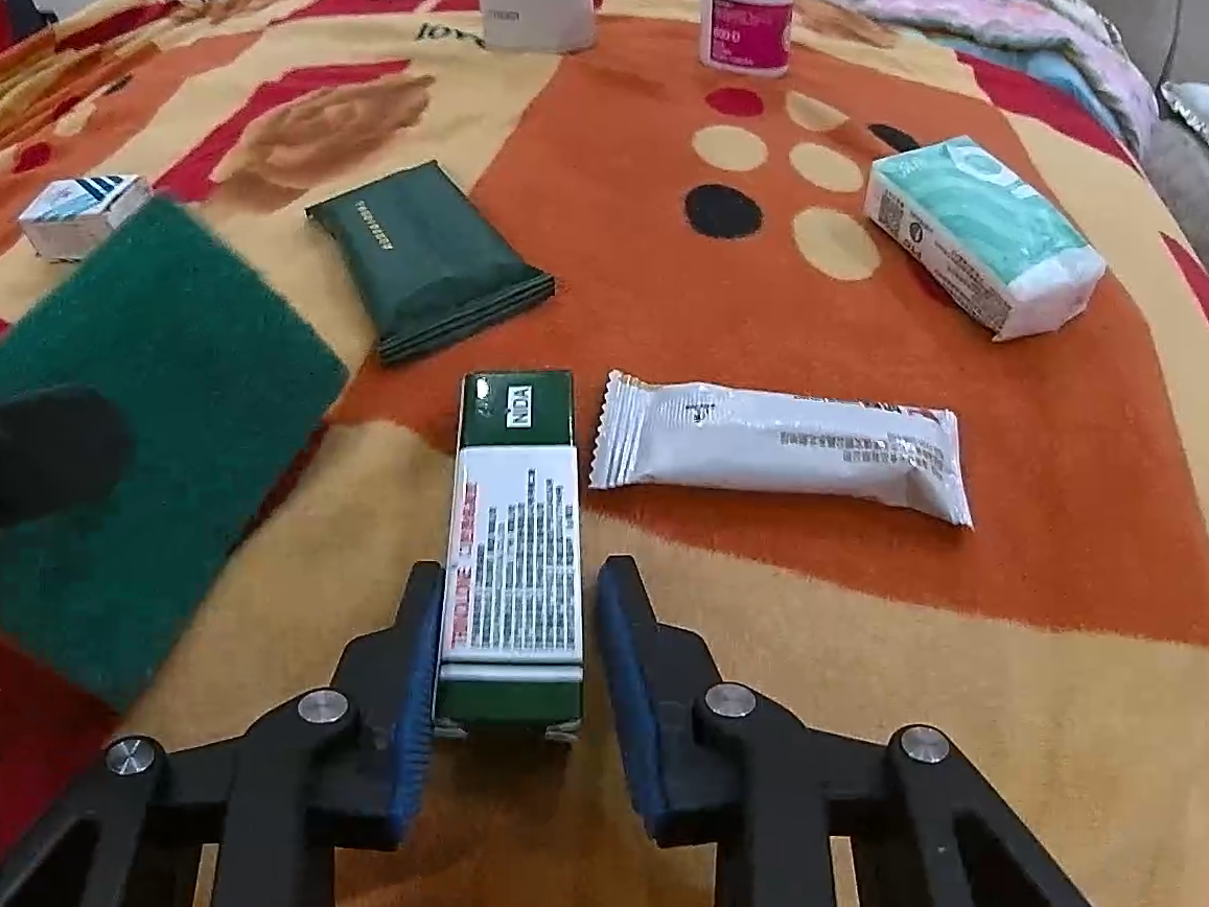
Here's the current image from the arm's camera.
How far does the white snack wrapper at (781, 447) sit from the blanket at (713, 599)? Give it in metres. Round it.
Roughly 0.04 m in a straight line.

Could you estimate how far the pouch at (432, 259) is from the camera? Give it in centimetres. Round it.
I'd estimate 18 cm.

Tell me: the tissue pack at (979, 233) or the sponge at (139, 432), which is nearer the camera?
Should be the sponge.

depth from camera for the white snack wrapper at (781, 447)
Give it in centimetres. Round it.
The camera is 13 cm from the white snack wrapper at (781, 447).

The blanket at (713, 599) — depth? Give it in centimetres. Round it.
Roughly 12 cm from the viewpoint.

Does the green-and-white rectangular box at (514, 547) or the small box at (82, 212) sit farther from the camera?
The small box is further.

